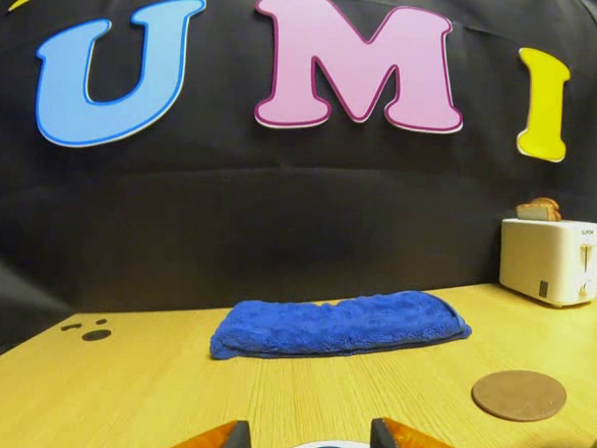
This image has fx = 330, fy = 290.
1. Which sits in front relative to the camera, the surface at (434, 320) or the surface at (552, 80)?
the surface at (434, 320)
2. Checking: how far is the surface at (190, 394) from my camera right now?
29.5 cm
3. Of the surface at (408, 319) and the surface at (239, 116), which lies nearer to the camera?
the surface at (408, 319)
